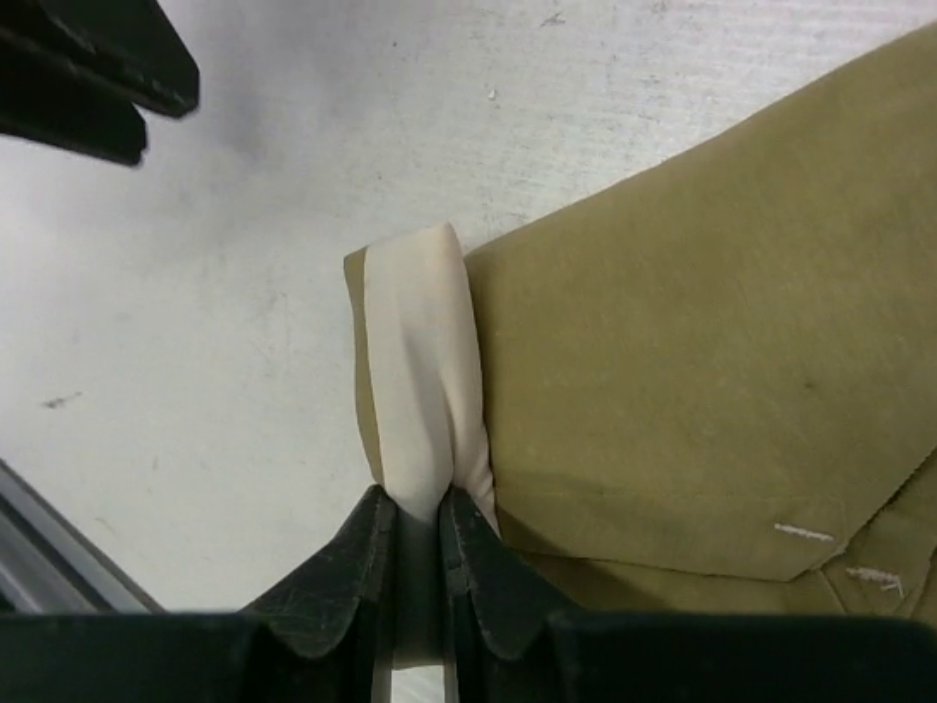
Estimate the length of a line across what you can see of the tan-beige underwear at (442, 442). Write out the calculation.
Real span ~ 2.5 cm
Edges: (367, 452), (485, 437)
Span in pixels = sqrt((485 - 367)**2 + (452 - 437)**2) = 119 px
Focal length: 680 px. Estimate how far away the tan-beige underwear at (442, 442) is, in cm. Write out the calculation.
Distance = focal length * real span / span in pixels = 680 * 2.5 / 119 = 14.3 cm
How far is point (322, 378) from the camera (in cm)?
18.5
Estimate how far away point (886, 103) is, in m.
0.11
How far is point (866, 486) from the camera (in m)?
0.10
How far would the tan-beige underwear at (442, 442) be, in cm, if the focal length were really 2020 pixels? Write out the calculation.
Distance = focal length * real span / span in pixels = 2020 * 2.5 / 119 = 42.4 cm
